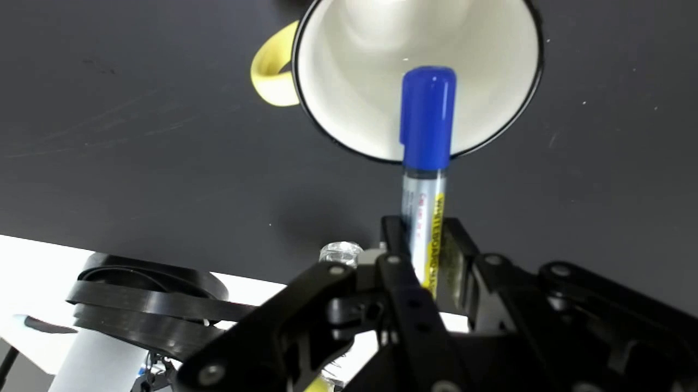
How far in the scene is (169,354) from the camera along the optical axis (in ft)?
2.050

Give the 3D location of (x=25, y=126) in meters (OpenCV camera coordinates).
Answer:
(-0.259, -0.057, 0.319)

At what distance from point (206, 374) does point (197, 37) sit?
0.732 ft

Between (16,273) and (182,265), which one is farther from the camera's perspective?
(16,273)

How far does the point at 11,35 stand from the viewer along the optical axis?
256 mm

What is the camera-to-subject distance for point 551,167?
313 millimetres

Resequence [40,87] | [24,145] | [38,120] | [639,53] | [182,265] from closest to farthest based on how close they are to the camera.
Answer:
1. [639,53]
2. [40,87]
3. [38,120]
4. [24,145]
5. [182,265]

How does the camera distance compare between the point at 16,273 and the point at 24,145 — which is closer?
the point at 24,145

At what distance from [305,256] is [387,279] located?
13.50 inches

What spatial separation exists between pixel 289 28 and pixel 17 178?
1.096 feet

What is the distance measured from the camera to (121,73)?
272mm

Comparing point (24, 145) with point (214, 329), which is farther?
point (214, 329)

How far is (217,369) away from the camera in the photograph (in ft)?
0.271

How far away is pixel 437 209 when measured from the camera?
0.156 meters

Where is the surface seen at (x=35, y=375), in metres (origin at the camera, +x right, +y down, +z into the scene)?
(-1.081, 0.610, 1.372)

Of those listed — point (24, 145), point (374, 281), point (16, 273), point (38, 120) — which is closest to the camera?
point (374, 281)

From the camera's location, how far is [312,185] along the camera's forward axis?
351mm

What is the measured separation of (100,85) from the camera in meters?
0.282

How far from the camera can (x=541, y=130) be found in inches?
11.22

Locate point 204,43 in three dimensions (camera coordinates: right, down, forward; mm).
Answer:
(-91, -96, 250)

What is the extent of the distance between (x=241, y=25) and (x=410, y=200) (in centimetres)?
16.0

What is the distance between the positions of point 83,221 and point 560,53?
462 millimetres

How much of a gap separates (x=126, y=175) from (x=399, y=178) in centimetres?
24.2
